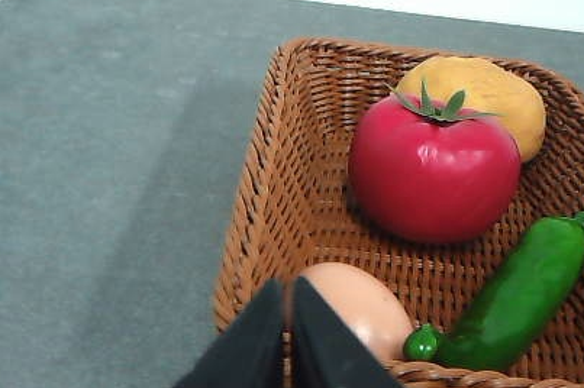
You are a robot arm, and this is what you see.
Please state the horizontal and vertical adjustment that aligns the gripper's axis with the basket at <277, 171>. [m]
0.006 to the left, 0.054 down
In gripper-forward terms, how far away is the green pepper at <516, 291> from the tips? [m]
0.139
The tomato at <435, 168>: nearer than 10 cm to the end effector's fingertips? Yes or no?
No
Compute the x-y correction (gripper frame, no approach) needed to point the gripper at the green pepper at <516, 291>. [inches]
3.9 to the right, 3.6 down
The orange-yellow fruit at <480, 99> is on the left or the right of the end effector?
right
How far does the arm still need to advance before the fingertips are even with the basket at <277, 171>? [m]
0.185
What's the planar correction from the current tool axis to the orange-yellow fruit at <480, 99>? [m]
0.112 to the right, 0.042 down
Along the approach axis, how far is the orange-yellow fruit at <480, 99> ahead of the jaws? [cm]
26.4
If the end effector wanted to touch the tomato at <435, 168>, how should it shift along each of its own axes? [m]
0.068 to the right, 0.050 down, 0.180 forward
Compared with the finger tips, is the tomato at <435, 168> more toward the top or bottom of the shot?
Top
